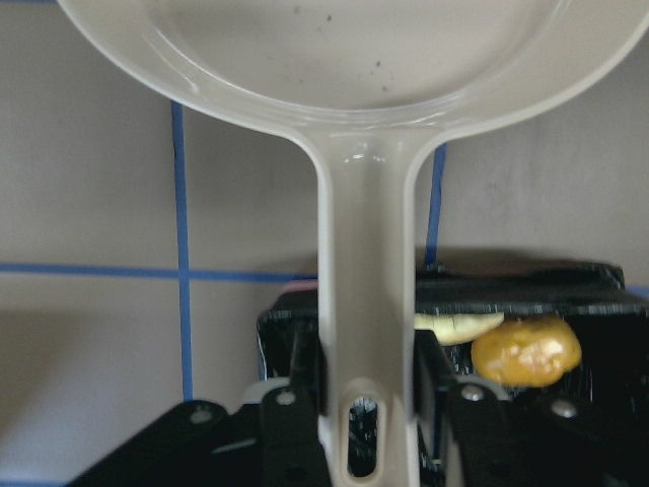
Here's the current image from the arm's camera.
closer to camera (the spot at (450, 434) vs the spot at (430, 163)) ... The spot at (450, 434)
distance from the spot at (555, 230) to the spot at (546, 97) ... 33.1 cm
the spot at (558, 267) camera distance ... 45.3 cm
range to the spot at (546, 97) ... 15.1 cm
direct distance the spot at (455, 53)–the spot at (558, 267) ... 31.8 cm
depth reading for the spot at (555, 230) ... 44.8 cm
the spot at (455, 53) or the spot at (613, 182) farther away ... The spot at (613, 182)
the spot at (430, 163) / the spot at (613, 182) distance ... 17.1 cm
